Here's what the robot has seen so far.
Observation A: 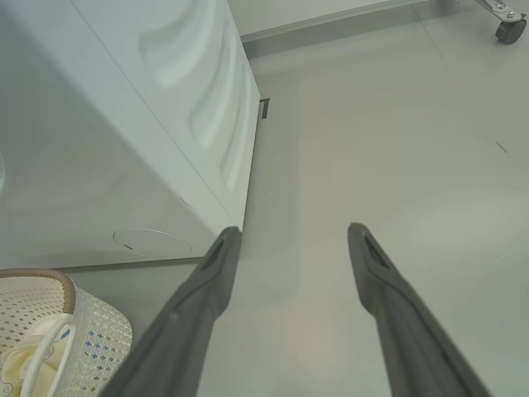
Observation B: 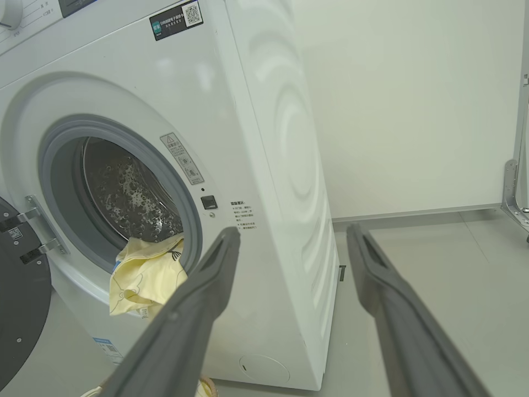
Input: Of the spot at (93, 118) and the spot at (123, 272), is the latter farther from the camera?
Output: Yes
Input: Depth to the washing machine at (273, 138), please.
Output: About 430 mm
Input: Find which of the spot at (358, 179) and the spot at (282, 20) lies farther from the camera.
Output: The spot at (358, 179)
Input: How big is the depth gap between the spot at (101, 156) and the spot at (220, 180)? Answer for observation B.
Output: About 213 mm
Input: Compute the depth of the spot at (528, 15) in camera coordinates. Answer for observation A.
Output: About 612 mm
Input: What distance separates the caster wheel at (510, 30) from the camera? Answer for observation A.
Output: About 547 mm
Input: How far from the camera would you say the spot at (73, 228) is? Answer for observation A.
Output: About 399 mm
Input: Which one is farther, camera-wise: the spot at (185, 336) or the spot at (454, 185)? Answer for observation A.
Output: The spot at (454, 185)
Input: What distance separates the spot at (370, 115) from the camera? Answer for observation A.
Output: About 573 mm
